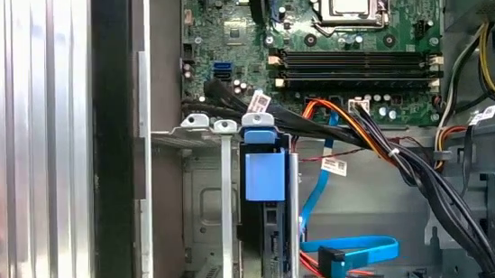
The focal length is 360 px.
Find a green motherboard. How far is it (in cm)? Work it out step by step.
Pixel: (348, 30)
Endpoints: (182, 39), (440, 39)
Span in the image = 440 - 182 = 258 px
Physical span ≈ 24.2 cm
Depth = focal length · physical span / span in the image = 360 · 24.2 / 258 = 33.8 cm
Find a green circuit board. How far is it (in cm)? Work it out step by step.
Pixel: (220, 32)
Endpoints: (182, 39), (440, 39)
Span in the image = 440 - 182 = 258 px
Physical span ≈ 24.2 cm
Depth = focal length · physical span / span in the image = 360 · 24.2 / 258 = 33.8 cm
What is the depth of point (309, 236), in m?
0.355
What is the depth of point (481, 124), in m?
0.271
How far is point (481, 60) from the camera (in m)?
0.317
